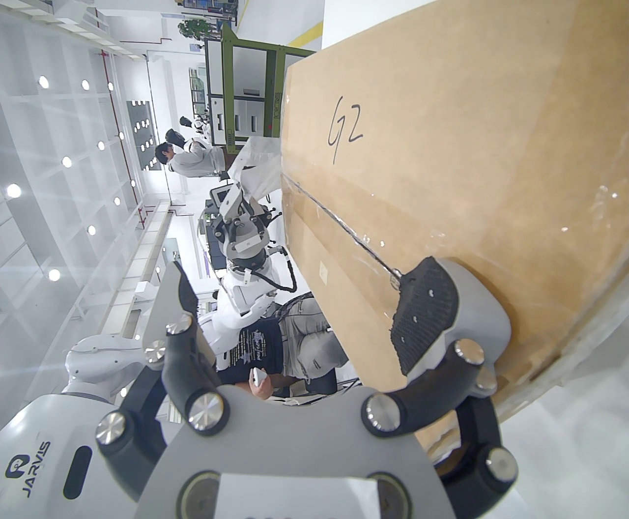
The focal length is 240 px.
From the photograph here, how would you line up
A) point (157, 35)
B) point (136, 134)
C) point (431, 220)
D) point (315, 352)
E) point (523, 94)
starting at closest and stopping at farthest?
point (523, 94) < point (431, 220) < point (315, 352) < point (157, 35) < point (136, 134)

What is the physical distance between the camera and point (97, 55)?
463.0 cm

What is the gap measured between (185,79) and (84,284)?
4.696 meters

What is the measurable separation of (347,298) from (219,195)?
297mm

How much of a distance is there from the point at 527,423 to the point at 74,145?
6.610 metres

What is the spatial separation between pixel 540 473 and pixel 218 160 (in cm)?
284.0

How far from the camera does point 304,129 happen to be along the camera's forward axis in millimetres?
232

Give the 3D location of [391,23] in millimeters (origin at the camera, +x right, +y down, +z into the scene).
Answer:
(41, -115, 110)

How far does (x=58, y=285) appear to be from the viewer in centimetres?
365.6

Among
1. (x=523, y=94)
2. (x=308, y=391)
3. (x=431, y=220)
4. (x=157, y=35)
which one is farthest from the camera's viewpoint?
(x=157, y=35)

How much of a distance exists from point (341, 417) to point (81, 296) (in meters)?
5.796

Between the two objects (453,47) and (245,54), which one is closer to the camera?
(453,47)

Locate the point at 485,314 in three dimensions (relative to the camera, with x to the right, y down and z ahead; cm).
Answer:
(5.6, 2.1, 7.1)

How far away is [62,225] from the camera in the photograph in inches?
150.61

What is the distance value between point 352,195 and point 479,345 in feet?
0.386

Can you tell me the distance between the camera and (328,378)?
1.063 metres

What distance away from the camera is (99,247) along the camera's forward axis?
4.615 meters

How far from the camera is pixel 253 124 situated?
1720 mm

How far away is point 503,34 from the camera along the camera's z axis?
6.4 cm

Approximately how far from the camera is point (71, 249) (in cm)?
396.5

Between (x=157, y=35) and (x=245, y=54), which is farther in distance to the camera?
(x=157, y=35)

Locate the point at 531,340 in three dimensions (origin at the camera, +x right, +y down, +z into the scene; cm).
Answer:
(7.1, 2.9, 6.9)

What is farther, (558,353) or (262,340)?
(262,340)
